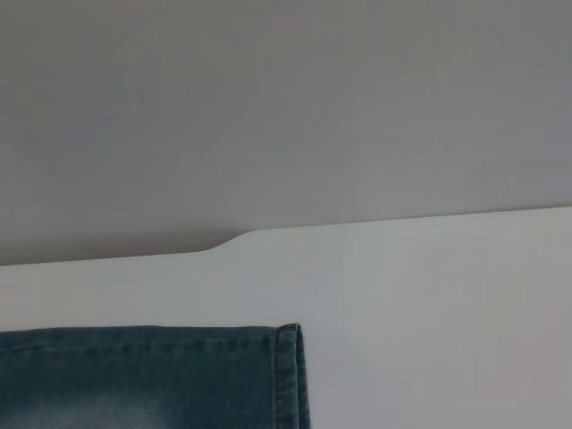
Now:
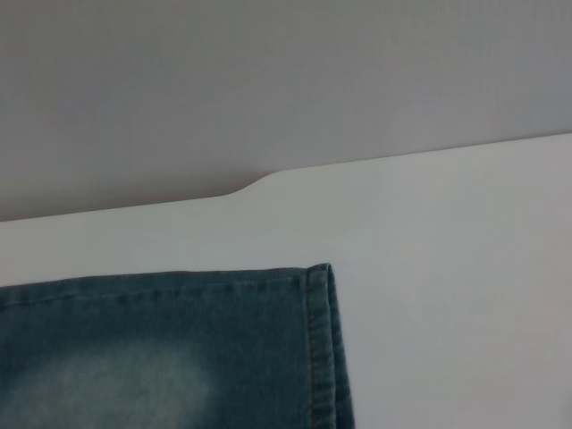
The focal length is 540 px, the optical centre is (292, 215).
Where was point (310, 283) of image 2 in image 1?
[279, 343]
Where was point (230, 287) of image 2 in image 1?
[200, 344]
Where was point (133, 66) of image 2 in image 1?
[121, 128]
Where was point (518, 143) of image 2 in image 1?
[480, 216]
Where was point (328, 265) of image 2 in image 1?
[297, 326]
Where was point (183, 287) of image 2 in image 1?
[154, 342]
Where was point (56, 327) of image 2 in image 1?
[24, 378]
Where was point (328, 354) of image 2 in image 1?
[293, 415]
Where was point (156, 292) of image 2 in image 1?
[127, 346]
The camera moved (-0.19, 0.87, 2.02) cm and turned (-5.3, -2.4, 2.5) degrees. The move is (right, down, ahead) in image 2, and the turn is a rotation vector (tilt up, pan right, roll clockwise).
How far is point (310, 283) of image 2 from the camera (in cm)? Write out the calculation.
Same point in image 1: (279, 343)
Lens distortion: small
Corrected for the turn = (279, 343) rotated by (5.3, 2.4, -2.5) degrees = (306, 291)
Shift in y = 291 - 283 = 8 px, too small to triangulate
Depth by eye ≈ 42.9 cm
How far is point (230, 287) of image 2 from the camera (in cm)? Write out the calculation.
Same point in image 1: (200, 344)
Lens distortion: small
Corrected for the turn = (200, 344) rotated by (5.3, 2.4, -2.5) degrees = (229, 295)
Shift in y = 295 - 287 = 8 px, too small to triangulate
Depth by eye ≈ 44.9 cm
